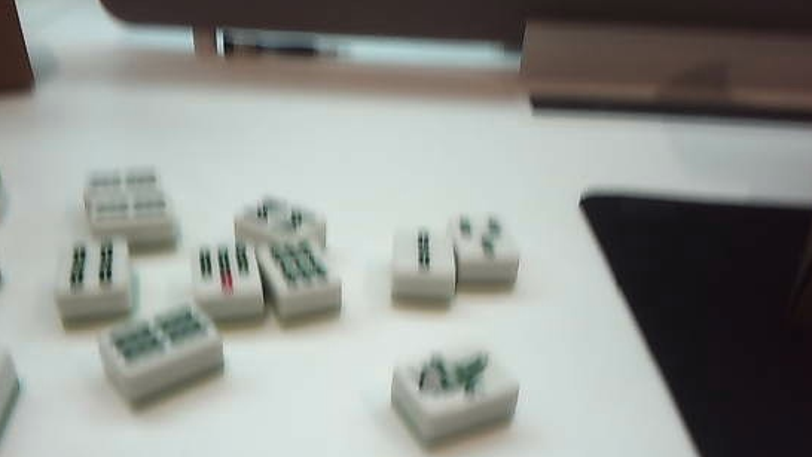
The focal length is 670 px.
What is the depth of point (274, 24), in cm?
68.1
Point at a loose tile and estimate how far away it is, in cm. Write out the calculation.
Position in the image: (216, 292)
Opposite edges: (194, 286), (260, 278)
Apparent span = √((260 - 194)² + (286 - 278)²) = 66 px
Physical span ≈ 3.1 cm
Depth = focal length × physical span / apparent span = 670 × 3.1 / 66 = 31.5 cm
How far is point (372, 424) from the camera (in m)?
0.279
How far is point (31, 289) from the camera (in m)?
0.348
